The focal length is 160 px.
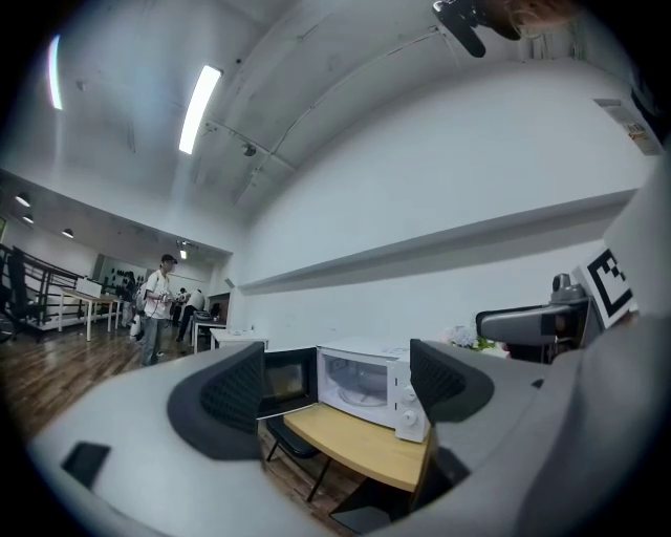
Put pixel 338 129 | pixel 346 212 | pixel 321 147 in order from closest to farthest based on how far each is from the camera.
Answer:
pixel 346 212
pixel 338 129
pixel 321 147

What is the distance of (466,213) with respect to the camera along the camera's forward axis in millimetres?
583

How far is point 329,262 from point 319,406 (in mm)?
873

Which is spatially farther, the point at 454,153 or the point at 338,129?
the point at 338,129

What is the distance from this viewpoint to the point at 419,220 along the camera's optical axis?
0.73 m

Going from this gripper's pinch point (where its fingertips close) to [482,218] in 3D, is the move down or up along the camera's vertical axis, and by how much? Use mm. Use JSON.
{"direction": "up", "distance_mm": 262}

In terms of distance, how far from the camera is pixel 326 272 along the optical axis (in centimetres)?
132.0

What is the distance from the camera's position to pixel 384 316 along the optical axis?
2.962 feet

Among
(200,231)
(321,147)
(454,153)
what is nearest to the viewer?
(454,153)

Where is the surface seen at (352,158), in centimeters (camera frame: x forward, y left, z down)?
(123.0, -12.9, -94.8)

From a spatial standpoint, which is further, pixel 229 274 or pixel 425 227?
pixel 229 274

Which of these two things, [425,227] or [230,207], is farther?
[230,207]

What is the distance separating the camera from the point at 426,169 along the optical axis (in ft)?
2.49

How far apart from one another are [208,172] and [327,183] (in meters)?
2.41

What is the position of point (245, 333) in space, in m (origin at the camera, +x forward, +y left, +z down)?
(1.819, 1.211, 0.875)

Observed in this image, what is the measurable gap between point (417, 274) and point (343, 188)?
0.87 m

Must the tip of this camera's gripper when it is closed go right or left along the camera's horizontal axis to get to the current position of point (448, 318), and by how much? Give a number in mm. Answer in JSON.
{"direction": "right", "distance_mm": 538}

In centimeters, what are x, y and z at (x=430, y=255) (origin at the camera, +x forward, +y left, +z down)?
(80.2, -51.0, -6.2)

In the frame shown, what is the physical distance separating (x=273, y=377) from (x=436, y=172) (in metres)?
1.21

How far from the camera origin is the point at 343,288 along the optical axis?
1161mm

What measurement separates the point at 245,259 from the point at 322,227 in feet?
6.40

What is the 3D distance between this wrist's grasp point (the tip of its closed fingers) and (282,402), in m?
0.57

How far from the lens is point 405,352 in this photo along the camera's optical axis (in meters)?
0.42

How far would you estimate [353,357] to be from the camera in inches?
18.57

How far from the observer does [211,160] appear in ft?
6.04

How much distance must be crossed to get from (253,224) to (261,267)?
4.239 ft

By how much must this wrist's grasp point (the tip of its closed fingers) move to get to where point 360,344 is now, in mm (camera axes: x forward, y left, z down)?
(472, -79, 254)
